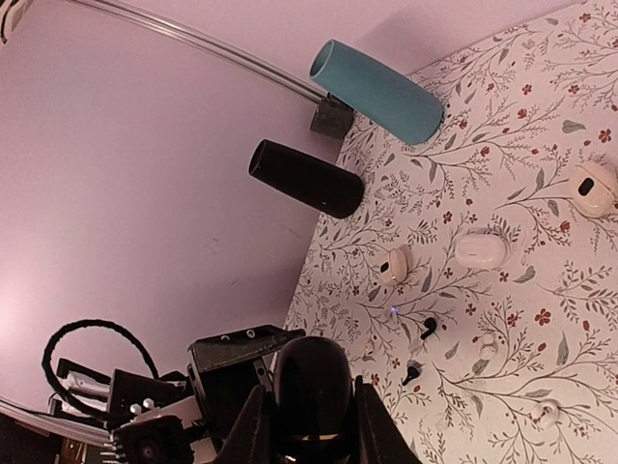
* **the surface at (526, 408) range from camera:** 23 centimetres
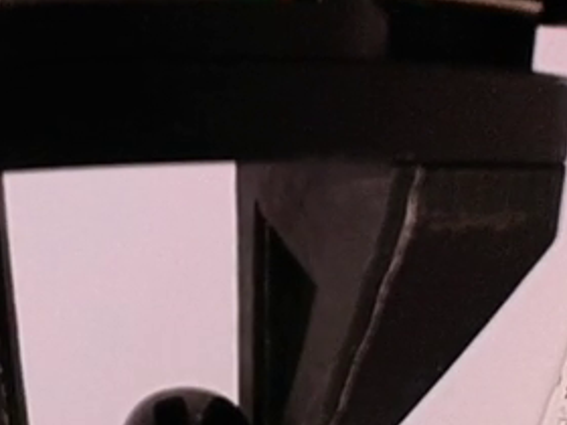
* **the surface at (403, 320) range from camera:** 7 centimetres
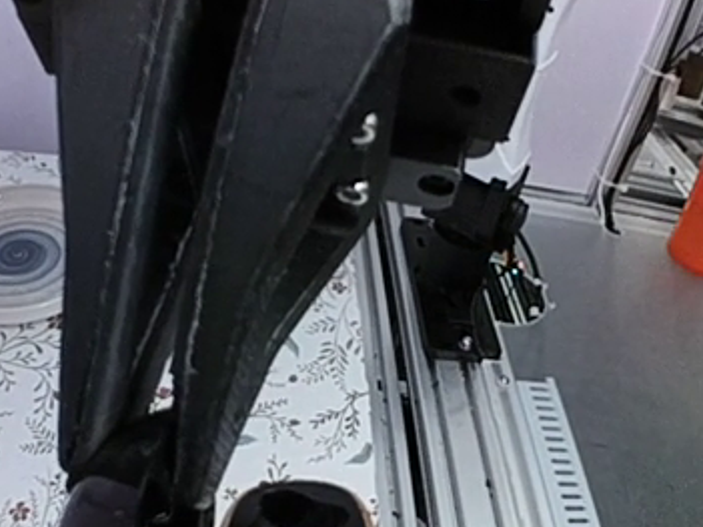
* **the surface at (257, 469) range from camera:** 45 centimetres
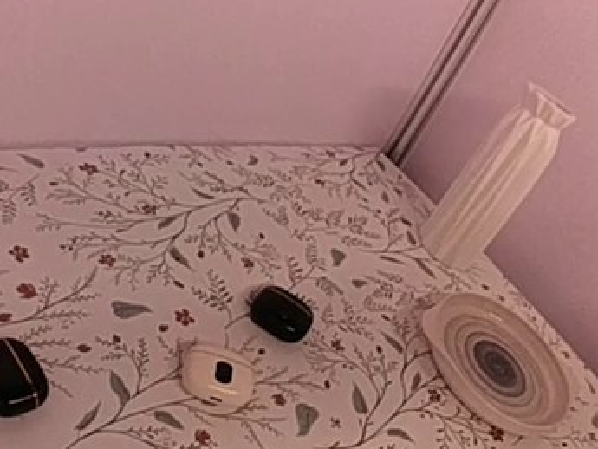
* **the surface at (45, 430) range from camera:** 33 centimetres
